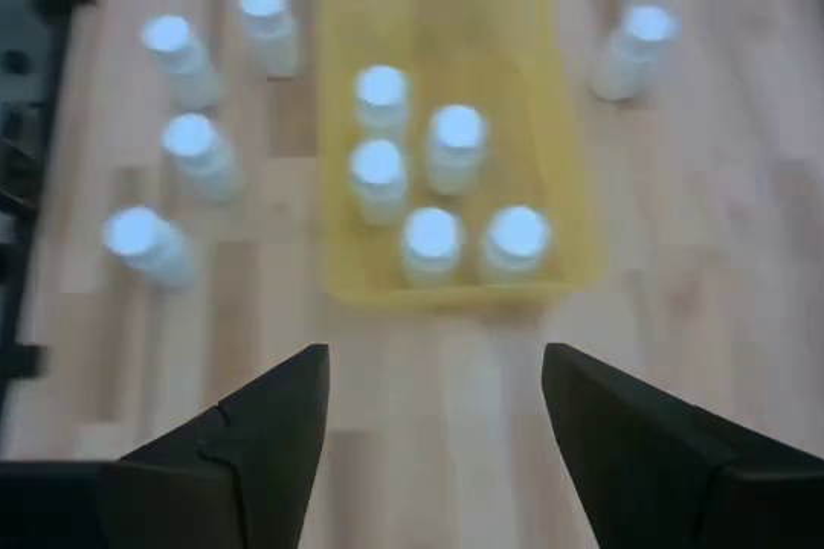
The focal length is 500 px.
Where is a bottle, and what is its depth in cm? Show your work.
Pixel: (170, 38)
Edges: (166, 72), (204, 49)
Size in pixels = √((204 - 166)² + (72 - 49)²) = 44 px
Real size ≈ 3.5 cm
Depth = focal length × real size / size in pixels = 500 × 3.5 / 44 = 39.8 cm
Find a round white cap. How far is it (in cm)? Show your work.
Pixel: (458, 128)
Edges: (432, 127), (484, 127)
Size in pixels = 484 - 432 = 52 px
Real size ≈ 3.6 cm
Depth = focal length × real size / size in pixels = 500 × 3.6 / 52 = 34.6 cm
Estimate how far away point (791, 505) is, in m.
0.048
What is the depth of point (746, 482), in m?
0.054
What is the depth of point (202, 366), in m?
0.369
